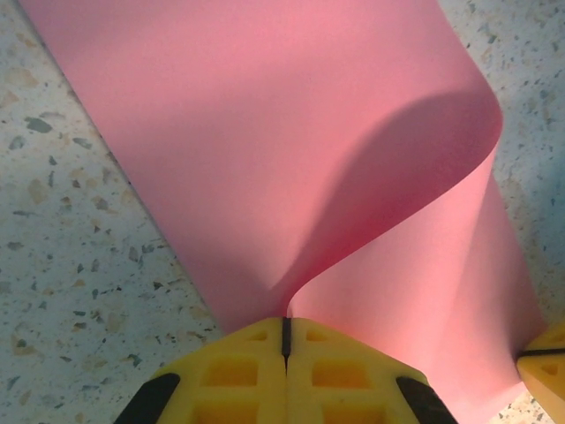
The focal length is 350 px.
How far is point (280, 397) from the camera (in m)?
0.056
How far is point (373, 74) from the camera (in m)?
0.097
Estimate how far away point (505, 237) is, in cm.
11.7
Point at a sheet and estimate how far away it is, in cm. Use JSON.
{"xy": [266, 132], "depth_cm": 9.0}
